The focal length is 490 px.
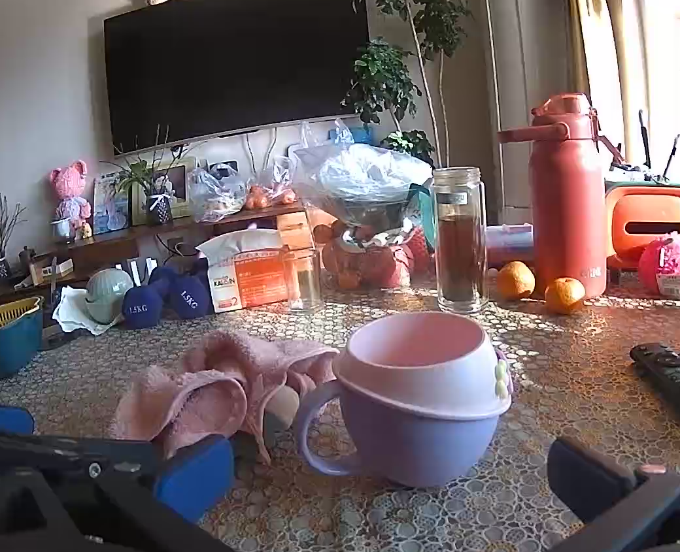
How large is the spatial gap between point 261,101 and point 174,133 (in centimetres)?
41.9

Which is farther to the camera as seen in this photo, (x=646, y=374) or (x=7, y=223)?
(x=7, y=223)

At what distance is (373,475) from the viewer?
0.313 m

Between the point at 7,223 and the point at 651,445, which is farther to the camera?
the point at 7,223

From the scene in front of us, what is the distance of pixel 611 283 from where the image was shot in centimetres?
63.4

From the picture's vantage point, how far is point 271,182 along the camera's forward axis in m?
1.980

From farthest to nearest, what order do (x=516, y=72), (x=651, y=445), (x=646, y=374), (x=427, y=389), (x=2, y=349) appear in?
(x=516, y=72), (x=2, y=349), (x=646, y=374), (x=651, y=445), (x=427, y=389)

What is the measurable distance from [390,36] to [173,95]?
973 millimetres

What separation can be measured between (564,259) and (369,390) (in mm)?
421

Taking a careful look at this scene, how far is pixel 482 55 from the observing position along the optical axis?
6.161 ft

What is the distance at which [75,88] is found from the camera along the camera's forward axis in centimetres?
205.2

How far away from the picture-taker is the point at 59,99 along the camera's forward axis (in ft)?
6.764

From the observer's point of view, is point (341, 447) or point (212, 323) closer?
point (341, 447)

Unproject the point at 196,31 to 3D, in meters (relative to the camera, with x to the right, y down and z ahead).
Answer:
(-0.659, -1.097, 1.921)

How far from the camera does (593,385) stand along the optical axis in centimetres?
37.9

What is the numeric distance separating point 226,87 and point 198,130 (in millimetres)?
226

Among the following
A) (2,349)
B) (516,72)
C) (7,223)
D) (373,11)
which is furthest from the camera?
(7,223)

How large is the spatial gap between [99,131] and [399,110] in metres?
1.433

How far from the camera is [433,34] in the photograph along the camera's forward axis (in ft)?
5.948

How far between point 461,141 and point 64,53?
6.577 feet

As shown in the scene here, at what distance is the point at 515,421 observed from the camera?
1.148ft

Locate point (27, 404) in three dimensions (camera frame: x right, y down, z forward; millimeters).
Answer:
(-386, 142, 490)

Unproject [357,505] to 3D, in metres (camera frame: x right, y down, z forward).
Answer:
(0.009, 0.146, 0.287)
